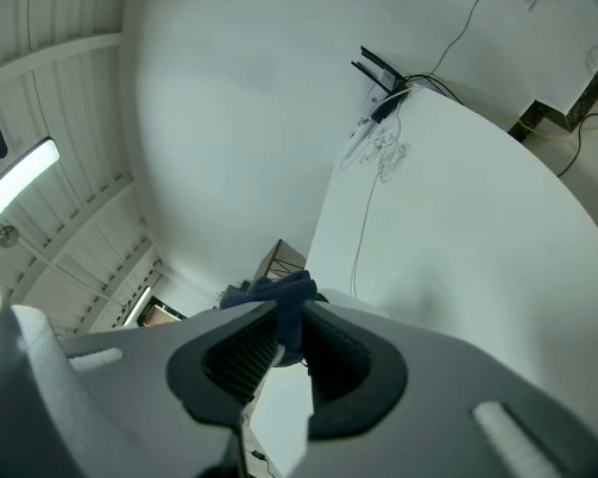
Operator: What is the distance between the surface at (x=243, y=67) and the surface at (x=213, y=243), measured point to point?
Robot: Roughly 200.2 cm in a straight line.
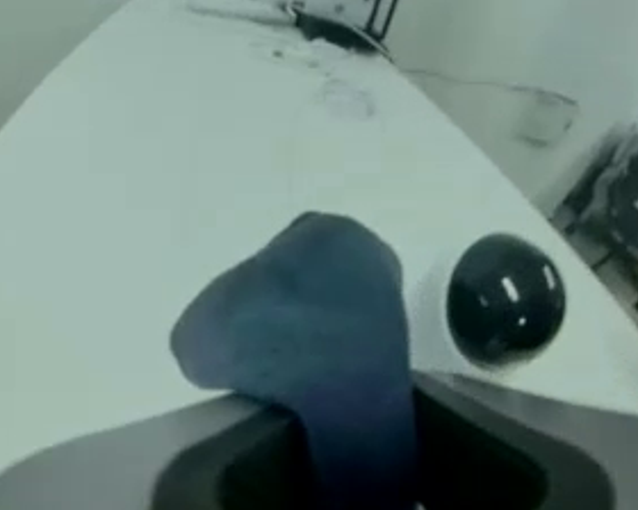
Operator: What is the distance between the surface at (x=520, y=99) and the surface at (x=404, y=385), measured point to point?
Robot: Roughly 124.3 cm in a straight line.
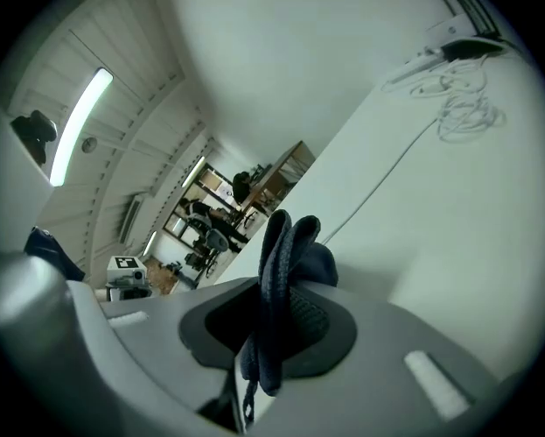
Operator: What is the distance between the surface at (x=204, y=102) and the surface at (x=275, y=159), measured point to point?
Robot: Roughly 171.0 cm in a straight line.
